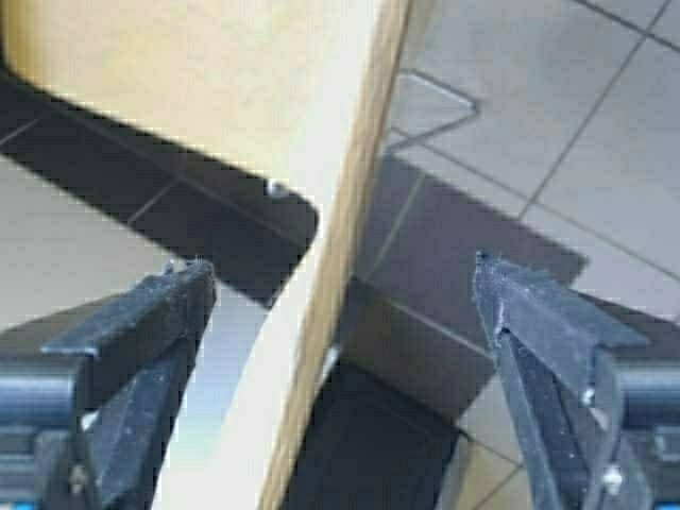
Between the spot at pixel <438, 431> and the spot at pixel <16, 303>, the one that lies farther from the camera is the spot at pixel <438, 431>.
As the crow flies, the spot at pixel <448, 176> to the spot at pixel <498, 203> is 8.5 cm.
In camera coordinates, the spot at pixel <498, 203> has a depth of 103.8 cm.
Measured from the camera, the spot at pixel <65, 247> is 102.0 cm away.
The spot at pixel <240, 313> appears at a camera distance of 108.8 cm.
